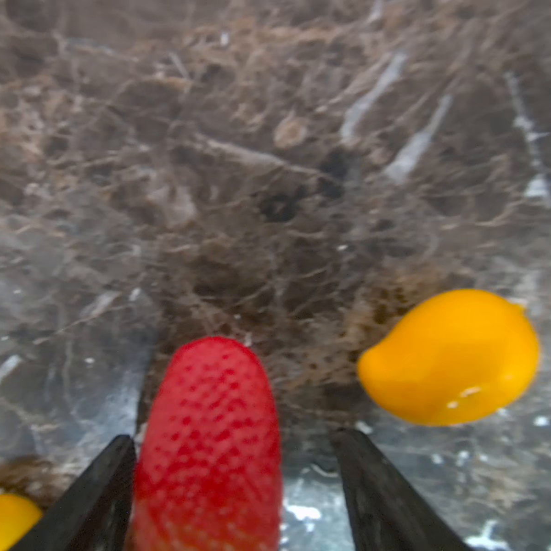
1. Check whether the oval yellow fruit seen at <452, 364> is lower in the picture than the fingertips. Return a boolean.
false
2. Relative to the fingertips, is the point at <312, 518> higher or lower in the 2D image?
lower
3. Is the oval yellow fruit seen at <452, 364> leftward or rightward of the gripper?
right
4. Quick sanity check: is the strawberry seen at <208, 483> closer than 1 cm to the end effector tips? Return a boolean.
false
